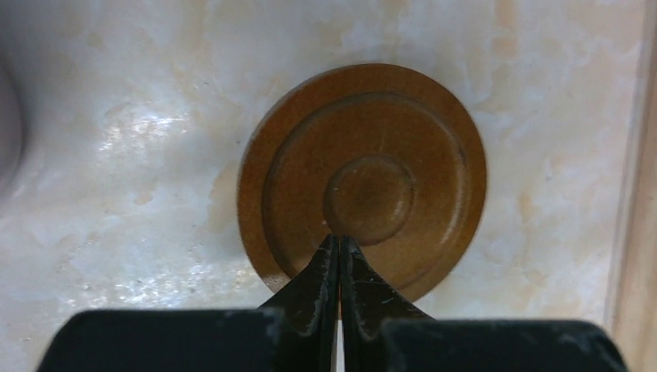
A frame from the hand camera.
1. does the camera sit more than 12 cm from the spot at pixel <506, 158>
Yes
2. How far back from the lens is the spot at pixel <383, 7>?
14.9 cm
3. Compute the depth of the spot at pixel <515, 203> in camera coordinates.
19.1 cm
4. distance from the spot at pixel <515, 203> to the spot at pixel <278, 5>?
14.4 cm
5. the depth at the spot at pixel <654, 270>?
20.0 cm
